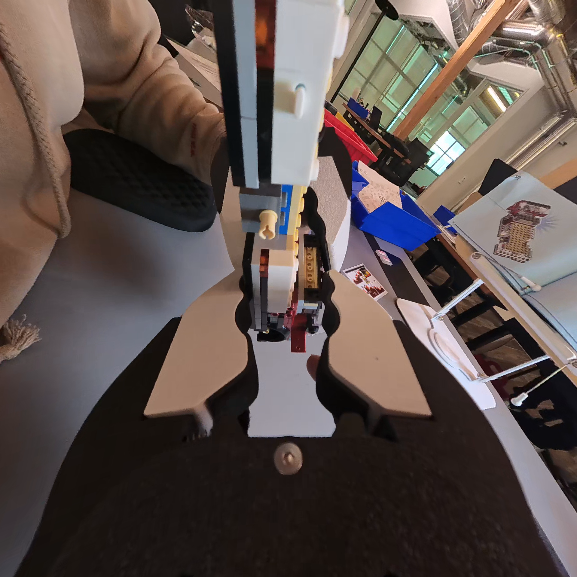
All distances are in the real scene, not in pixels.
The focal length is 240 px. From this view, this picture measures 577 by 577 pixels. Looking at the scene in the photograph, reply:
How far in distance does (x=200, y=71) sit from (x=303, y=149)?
34.78 inches

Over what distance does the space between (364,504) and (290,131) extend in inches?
3.45

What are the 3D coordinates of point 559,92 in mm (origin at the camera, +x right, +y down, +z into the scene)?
(3751, -2719, 3352)

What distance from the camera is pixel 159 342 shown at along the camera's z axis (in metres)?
0.082

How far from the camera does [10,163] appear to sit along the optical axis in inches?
5.86

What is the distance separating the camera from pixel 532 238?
37.1cm

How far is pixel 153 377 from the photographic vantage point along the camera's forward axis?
0.070 metres

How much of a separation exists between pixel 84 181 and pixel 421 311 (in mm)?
609

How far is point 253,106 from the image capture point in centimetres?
6.4

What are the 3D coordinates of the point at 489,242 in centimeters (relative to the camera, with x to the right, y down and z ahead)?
(33.9, -7.9, 40.9)

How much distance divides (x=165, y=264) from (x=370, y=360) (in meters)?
0.250

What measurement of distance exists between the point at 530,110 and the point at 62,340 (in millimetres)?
5992

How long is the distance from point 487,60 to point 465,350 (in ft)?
19.580

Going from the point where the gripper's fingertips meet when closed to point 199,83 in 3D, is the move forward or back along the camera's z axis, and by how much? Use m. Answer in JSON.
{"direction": "forward", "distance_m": 0.487}

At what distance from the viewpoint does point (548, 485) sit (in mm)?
389

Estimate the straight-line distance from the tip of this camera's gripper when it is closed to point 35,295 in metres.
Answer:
0.195

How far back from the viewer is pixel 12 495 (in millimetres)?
124

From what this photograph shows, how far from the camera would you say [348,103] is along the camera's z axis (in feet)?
11.263

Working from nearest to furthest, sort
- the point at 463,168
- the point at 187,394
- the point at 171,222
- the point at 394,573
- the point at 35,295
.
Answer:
the point at 394,573, the point at 187,394, the point at 35,295, the point at 171,222, the point at 463,168

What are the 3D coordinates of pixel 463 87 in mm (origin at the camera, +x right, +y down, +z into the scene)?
(3438, -3939, 4746)

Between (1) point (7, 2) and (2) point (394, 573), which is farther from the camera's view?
(1) point (7, 2)

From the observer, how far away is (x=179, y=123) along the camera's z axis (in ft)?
0.933

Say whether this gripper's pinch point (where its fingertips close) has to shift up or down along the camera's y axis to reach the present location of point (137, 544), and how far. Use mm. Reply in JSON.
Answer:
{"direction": "down", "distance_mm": 50}

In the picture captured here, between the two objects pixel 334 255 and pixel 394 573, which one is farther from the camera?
pixel 334 255

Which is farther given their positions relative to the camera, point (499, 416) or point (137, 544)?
point (499, 416)

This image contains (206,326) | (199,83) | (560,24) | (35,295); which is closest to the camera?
(206,326)

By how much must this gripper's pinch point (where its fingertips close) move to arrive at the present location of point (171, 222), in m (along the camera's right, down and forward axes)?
(-0.143, -0.073, 0.151)
